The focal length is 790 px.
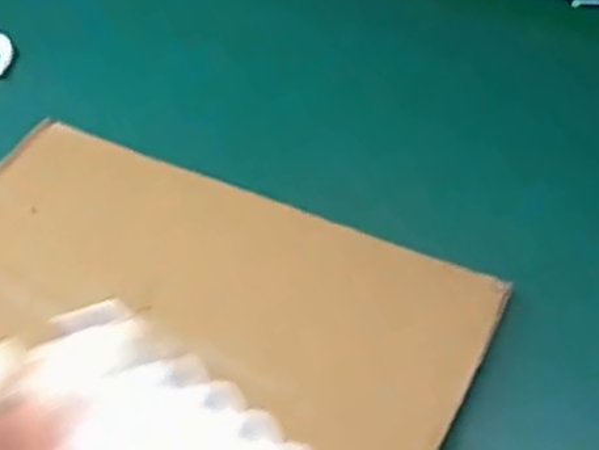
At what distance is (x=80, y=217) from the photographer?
0.581m

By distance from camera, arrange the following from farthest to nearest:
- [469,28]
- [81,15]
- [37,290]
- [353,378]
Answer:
[81,15] > [469,28] > [37,290] > [353,378]

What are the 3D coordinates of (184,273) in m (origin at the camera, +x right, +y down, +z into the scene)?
(-0.075, 0.033, 0.540)

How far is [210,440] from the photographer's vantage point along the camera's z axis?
215 mm

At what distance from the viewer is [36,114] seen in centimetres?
67.3

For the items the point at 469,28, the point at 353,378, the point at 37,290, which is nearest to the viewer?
the point at 353,378

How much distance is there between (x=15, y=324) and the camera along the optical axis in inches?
21.21

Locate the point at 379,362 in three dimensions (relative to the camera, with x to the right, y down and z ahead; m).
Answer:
(0.048, 0.083, 0.469)

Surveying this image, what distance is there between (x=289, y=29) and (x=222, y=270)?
0.786ft

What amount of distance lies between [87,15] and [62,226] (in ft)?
0.707

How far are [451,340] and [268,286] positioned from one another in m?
0.128

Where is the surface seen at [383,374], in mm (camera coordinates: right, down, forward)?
(50, 89, 465)

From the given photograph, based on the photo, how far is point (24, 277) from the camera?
558mm

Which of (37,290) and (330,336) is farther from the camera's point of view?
(37,290)

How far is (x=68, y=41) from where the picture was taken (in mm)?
694

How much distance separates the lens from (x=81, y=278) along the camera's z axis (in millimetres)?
553

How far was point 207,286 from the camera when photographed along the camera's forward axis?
1.739 ft

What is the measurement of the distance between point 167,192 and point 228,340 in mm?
136

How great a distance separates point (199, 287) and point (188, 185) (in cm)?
8.8

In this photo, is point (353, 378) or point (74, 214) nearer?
point (353, 378)

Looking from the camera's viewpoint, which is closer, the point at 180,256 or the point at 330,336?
the point at 330,336

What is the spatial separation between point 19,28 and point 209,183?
9.71 inches

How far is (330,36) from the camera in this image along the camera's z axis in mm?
664
